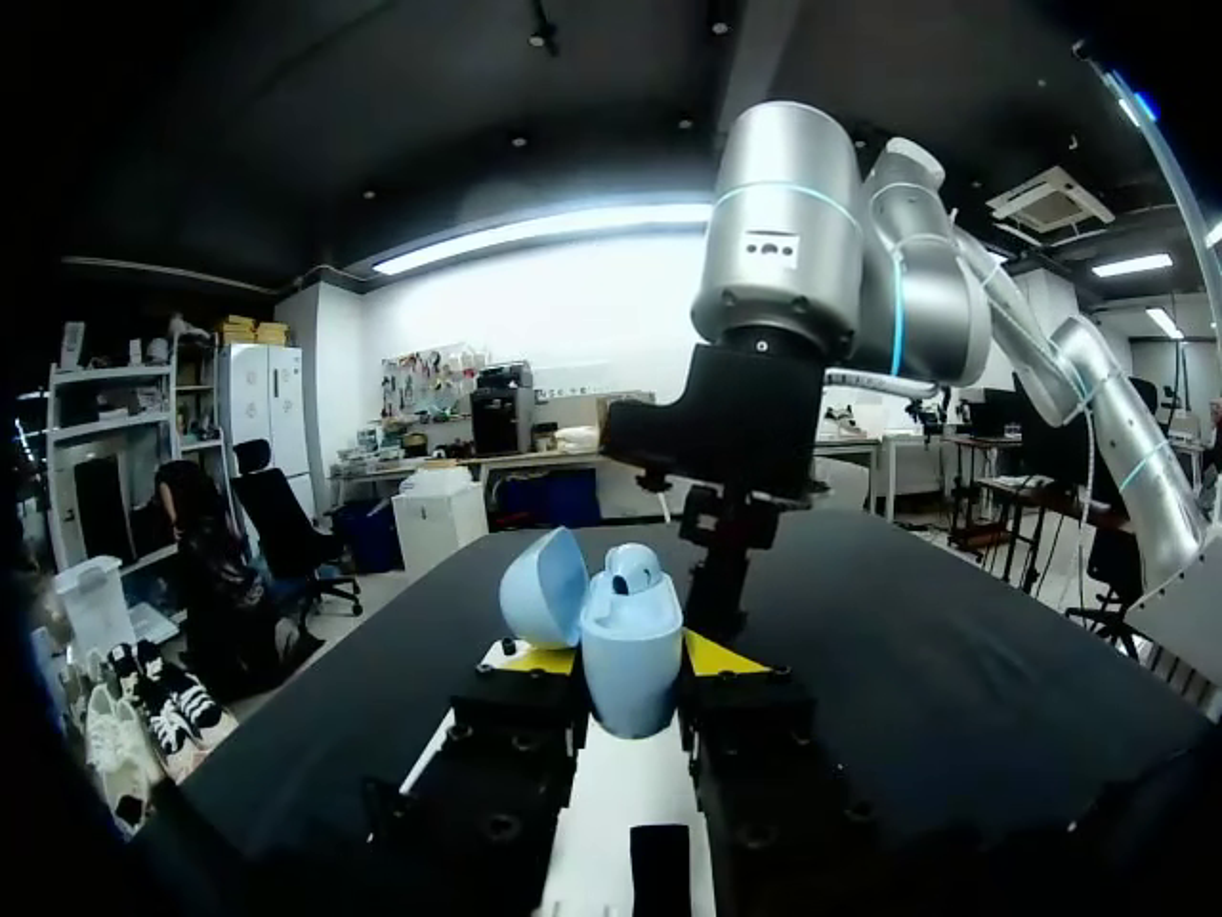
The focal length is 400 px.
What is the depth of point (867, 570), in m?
0.401
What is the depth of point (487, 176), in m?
2.339
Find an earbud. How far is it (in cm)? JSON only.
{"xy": [634, 568], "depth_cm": 10.5}
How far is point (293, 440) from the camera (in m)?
2.397
